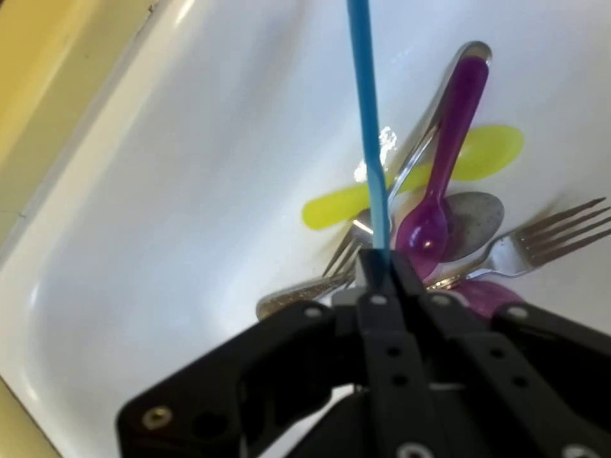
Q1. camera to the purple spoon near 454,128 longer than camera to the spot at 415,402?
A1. yes

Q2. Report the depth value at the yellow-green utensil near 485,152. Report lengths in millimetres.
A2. 320

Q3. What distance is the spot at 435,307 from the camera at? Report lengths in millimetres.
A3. 125

